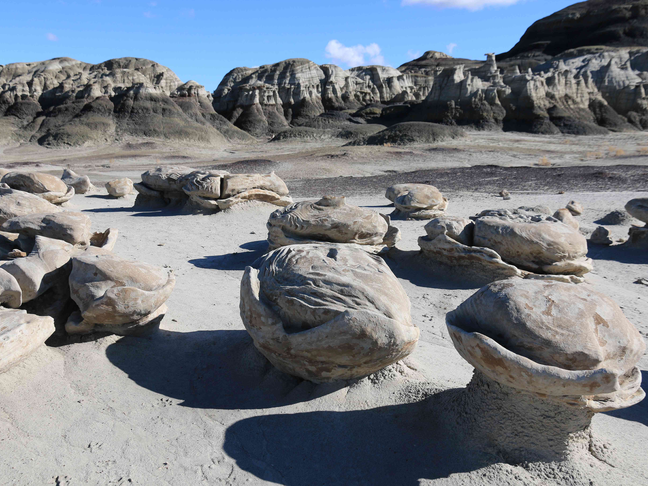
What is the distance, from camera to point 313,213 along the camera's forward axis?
18.5 ft

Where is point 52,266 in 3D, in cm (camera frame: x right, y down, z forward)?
(-195, 17, 330)

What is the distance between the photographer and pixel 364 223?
5.55 metres

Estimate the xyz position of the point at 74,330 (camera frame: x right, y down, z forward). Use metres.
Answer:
(-1.73, 0.61, 3.18)

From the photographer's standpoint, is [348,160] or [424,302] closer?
[424,302]

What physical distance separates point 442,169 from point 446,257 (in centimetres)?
1289

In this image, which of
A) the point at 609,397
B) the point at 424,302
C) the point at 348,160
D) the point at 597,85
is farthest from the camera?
the point at 597,85

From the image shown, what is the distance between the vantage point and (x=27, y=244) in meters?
3.89

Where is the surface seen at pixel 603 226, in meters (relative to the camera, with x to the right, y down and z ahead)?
(4.62, -0.27, 7.30)

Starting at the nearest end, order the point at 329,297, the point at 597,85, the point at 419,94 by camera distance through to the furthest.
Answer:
the point at 329,297 → the point at 597,85 → the point at 419,94

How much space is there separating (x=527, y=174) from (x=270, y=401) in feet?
46.3

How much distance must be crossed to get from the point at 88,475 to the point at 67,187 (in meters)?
8.95

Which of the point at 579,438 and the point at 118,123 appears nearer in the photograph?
the point at 579,438

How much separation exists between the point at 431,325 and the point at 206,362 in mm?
2152

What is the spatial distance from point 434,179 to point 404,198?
605 cm

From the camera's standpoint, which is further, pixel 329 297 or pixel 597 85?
pixel 597 85

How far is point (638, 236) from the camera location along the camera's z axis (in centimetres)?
656

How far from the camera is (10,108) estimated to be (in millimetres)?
41009

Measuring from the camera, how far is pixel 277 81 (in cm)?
5175

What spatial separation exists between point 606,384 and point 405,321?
106 cm

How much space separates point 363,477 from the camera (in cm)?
225

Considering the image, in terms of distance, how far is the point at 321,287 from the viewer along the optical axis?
2664 mm

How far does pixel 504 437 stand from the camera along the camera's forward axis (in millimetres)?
2264
